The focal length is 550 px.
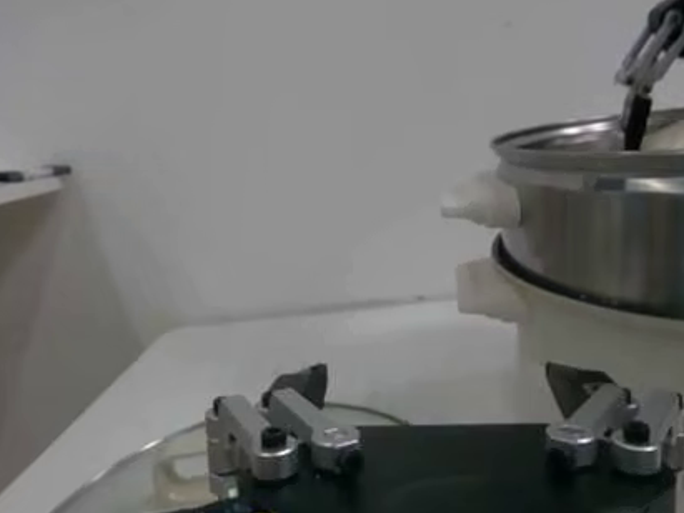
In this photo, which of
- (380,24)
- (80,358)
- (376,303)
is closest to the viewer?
(380,24)

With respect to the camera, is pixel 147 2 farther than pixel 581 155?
Yes

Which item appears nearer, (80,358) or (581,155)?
(581,155)

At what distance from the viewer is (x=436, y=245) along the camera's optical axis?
2.215ft

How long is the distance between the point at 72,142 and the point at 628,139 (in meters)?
0.60

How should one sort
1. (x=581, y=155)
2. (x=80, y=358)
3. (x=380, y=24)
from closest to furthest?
1. (x=581, y=155)
2. (x=380, y=24)
3. (x=80, y=358)

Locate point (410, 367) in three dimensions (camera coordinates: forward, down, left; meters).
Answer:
(0.533, 0.108, -0.068)

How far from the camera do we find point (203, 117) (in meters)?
0.65

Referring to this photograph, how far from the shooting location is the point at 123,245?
27.89 inches

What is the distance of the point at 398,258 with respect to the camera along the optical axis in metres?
0.69

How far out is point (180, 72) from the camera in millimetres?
641

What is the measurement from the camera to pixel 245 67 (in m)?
0.63

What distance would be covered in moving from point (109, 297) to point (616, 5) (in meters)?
0.70

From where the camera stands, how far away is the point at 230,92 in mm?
643

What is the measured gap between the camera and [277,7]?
61.1 cm

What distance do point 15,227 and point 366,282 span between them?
1.413 feet

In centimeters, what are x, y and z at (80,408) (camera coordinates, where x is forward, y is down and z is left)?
(78.2, 20.3, 34.6)

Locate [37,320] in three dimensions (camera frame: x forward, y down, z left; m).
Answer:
(0.747, 0.081, 0.384)

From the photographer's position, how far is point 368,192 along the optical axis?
663 millimetres

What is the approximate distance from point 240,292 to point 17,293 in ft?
0.92

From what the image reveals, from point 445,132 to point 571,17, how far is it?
0.19 meters

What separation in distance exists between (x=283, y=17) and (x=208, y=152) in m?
0.18
